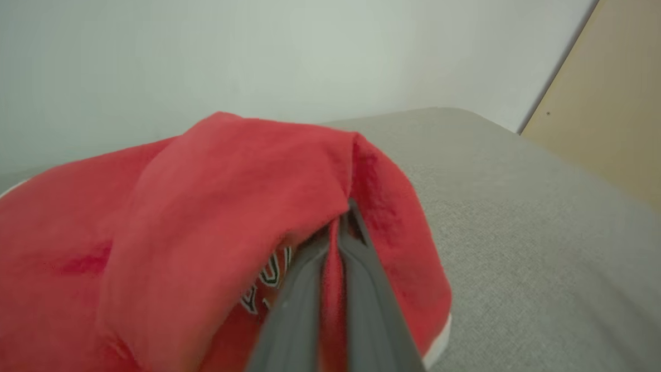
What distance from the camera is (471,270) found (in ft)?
0.682

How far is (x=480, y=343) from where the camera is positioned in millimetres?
157

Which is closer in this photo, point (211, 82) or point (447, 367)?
point (447, 367)

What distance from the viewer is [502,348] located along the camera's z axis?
0.519 feet

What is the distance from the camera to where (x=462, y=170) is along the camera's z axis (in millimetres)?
353

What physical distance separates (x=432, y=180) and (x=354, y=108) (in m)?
0.320

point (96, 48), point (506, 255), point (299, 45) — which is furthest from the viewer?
point (299, 45)

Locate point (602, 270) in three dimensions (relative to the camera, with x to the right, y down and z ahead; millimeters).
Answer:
(258, 80, 238)

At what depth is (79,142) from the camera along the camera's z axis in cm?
34.2

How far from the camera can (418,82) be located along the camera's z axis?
0.645m

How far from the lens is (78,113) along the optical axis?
32.7cm

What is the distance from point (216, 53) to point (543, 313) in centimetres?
47.6

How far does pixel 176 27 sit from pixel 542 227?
49.9cm

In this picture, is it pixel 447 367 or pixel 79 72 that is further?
pixel 79 72

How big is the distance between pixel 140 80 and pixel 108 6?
0.085 metres

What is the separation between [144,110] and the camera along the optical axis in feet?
1.218

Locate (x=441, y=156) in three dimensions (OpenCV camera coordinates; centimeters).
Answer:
(15.7, -4.2, 38.2)

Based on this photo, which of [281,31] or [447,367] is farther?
[281,31]

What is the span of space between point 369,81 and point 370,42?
0.075m

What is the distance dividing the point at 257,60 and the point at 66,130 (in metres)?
0.275

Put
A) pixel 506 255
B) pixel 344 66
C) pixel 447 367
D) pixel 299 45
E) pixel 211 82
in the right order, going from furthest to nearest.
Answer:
pixel 344 66 → pixel 299 45 → pixel 211 82 → pixel 506 255 → pixel 447 367

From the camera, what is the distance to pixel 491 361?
0.150 metres

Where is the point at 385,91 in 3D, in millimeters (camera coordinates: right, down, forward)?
(122, -210, 608)
